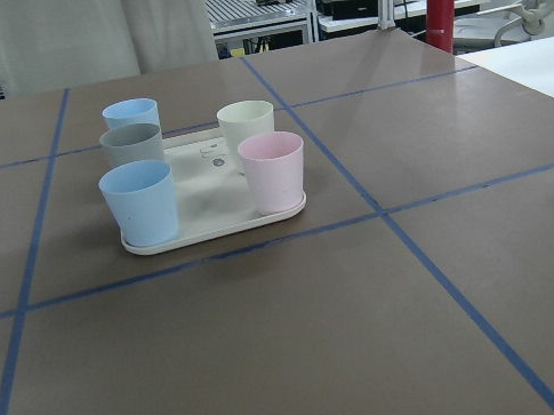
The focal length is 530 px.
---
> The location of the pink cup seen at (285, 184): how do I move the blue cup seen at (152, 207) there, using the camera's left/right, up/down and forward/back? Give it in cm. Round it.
Right: 14 centimetres; up: 3 centimetres; forward: 4 centimetres
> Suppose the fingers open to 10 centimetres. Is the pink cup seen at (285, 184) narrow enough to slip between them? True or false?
True
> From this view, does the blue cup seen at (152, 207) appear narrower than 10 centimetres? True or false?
True
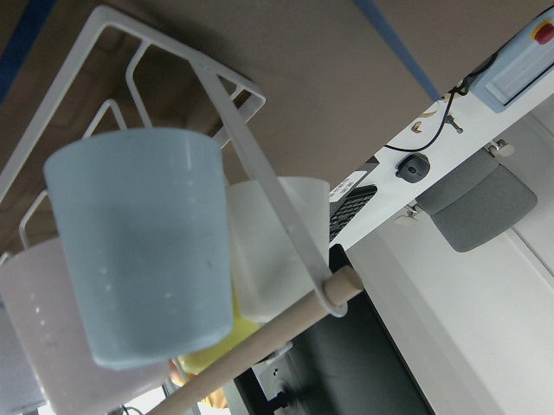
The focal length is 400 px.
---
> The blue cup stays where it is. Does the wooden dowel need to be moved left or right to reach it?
Left
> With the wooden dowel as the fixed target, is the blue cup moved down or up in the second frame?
Down
